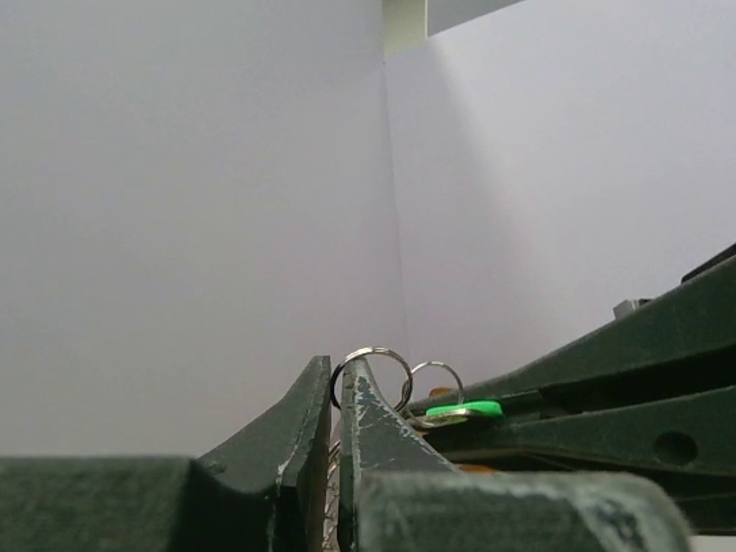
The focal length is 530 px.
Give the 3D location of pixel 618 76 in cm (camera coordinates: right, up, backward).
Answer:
(35.1, 27.9, -73.2)

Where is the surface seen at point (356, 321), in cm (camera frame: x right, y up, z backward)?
(-2.0, -7.7, -89.7)

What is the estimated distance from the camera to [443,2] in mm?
1180

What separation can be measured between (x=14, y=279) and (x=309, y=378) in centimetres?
53.3

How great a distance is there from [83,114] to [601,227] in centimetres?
68.5

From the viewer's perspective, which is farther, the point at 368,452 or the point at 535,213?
the point at 535,213

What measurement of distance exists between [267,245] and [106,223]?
0.748 feet

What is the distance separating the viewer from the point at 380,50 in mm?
997

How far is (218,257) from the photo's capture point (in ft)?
2.318

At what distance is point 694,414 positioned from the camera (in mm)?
122

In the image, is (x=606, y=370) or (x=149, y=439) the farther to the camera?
(x=149, y=439)

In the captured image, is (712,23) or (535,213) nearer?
(712,23)

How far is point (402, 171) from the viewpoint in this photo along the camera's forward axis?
98.7cm

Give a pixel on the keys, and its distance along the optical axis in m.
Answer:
[463, 411], 0.152 m

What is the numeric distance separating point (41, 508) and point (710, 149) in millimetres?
797

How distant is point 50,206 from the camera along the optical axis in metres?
0.557

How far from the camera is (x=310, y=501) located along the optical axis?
2.62 inches

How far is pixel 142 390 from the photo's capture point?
620mm
